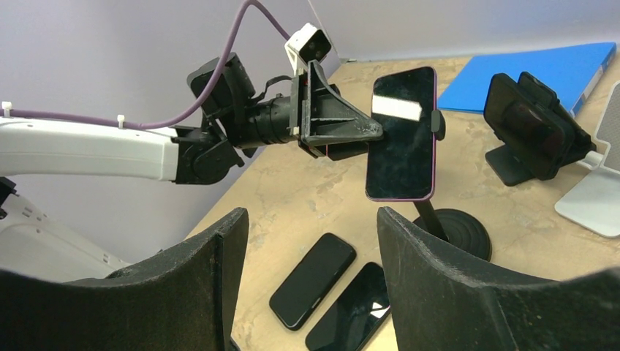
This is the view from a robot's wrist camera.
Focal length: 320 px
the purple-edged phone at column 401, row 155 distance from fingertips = 8 in
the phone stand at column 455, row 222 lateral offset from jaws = 7 in right
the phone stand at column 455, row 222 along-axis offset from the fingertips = 5 in
